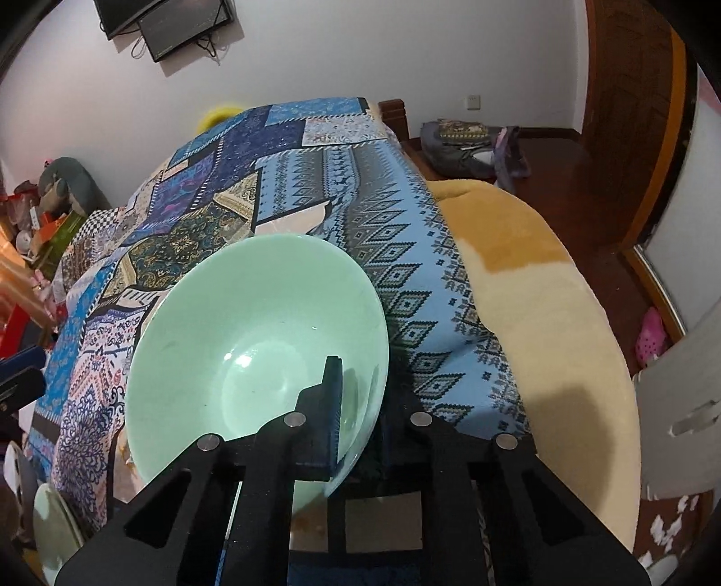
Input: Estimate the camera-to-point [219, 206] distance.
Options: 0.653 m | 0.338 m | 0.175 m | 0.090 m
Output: 0.338 m
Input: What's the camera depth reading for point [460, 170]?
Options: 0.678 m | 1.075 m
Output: 1.075 m
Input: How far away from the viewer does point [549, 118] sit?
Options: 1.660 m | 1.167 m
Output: 1.167 m
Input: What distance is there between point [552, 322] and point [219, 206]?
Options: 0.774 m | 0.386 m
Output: 0.386 m
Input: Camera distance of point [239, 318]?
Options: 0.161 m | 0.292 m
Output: 0.161 m
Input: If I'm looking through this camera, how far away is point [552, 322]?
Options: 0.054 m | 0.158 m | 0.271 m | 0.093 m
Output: 0.093 m
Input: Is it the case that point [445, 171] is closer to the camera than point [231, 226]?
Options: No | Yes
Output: No
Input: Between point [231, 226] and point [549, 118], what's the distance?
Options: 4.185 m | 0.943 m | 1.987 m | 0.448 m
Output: 1.987 m
